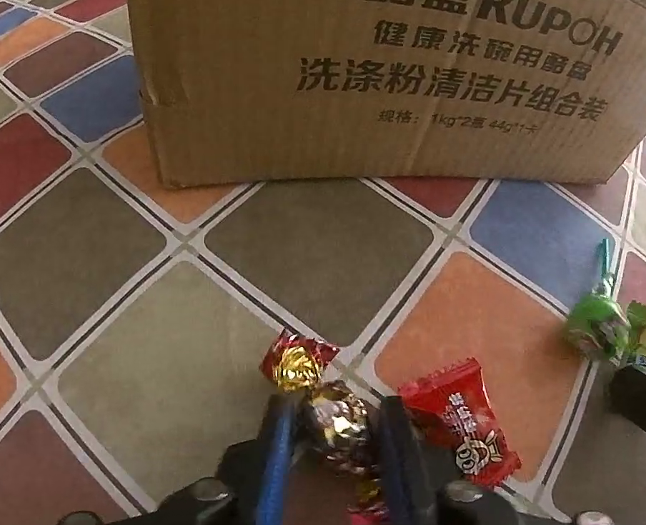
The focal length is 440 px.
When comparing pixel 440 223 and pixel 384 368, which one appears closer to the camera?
pixel 384 368

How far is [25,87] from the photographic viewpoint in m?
0.213

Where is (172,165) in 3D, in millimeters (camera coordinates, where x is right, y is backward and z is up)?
(-56, -155, 37)

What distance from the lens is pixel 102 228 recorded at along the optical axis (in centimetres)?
15.7

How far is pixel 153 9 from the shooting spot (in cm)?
10.2

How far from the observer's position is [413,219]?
0.176 metres

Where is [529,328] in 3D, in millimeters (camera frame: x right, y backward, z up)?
(79, -153, -24)

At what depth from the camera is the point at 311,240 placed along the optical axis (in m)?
0.164

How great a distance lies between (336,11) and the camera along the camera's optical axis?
0.114 metres

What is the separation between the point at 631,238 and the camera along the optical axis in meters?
0.193

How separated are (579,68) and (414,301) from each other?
11.4 cm

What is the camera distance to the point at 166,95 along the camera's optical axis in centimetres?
12.8

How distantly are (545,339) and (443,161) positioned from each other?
0.085 m

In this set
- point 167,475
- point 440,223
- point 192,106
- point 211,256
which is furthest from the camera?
point 440,223

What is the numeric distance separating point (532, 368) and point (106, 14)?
0.363m

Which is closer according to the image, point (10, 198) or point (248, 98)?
point (248, 98)

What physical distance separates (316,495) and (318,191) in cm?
11.5

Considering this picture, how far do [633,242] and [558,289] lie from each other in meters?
0.074

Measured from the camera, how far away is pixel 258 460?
0.283 feet

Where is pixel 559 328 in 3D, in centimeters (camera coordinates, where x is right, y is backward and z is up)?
(9.3, -15.4, -2.5)

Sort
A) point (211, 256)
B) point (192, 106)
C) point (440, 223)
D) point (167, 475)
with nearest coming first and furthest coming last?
point (167, 475)
point (192, 106)
point (211, 256)
point (440, 223)

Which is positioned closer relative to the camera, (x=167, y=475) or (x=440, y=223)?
(x=167, y=475)
